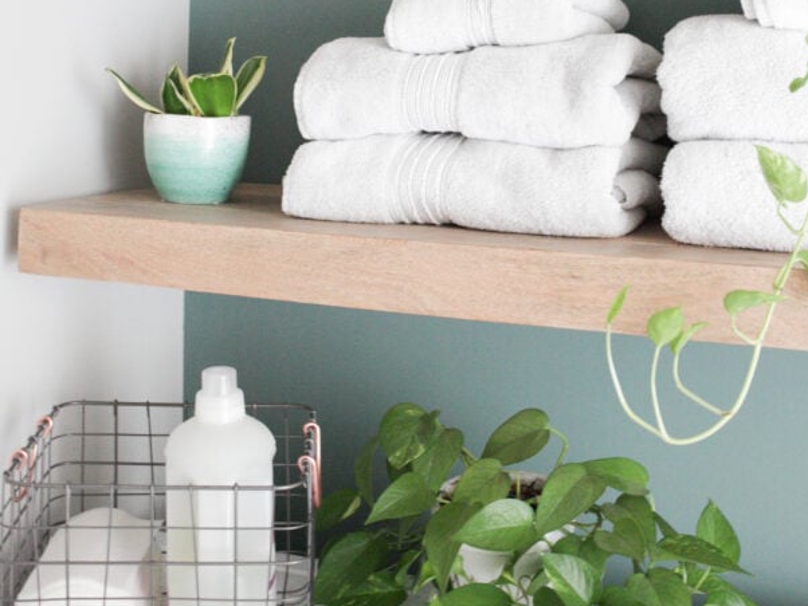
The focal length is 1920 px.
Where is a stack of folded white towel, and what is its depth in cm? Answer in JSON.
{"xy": [483, 113], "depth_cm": 164.2}
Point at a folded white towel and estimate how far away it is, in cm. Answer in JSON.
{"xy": [475, 185], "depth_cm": 162.5}
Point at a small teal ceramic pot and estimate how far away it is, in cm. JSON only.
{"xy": [195, 154], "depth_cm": 176.7}
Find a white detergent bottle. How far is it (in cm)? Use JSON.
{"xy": [220, 539], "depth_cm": 168.1}
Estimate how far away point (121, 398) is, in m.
1.925
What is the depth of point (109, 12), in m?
1.884
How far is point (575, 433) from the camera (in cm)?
190.2
